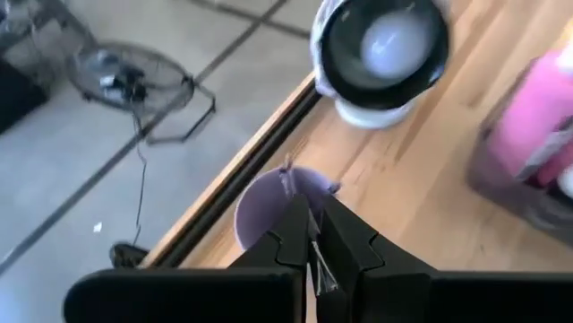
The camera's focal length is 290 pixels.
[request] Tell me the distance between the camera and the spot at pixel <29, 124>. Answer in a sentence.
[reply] Relative to the camera, the spot at pixel <29, 124> sits at a depth of 205 cm.
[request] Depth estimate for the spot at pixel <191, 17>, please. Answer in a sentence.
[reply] The spot at pixel <191, 17> lies at roughly 232 cm from the camera.
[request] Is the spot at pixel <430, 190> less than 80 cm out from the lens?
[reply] Yes.
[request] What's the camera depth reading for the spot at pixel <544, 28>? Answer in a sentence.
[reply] The scene depth at the spot at pixel <544, 28> is 39 cm.
